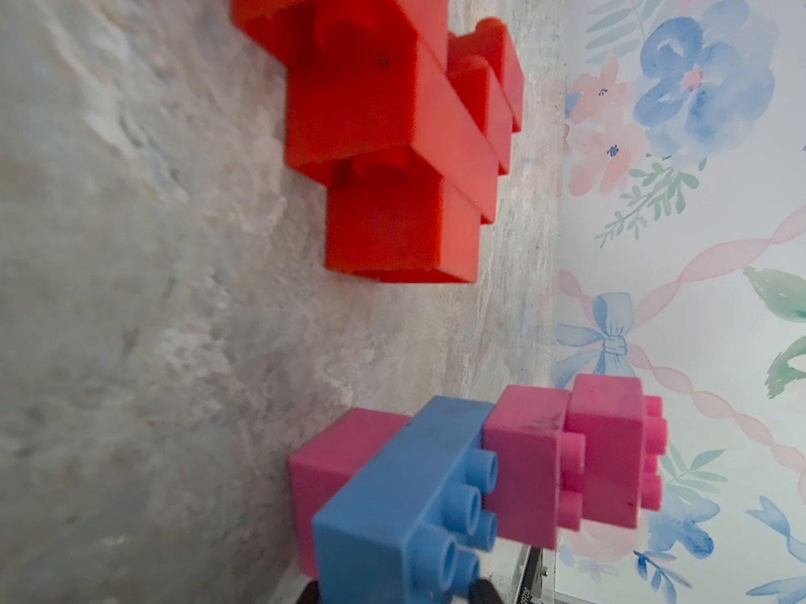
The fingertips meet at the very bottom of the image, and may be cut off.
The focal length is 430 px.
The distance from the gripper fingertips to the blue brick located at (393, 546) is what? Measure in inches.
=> Roughly 1.2 inches.
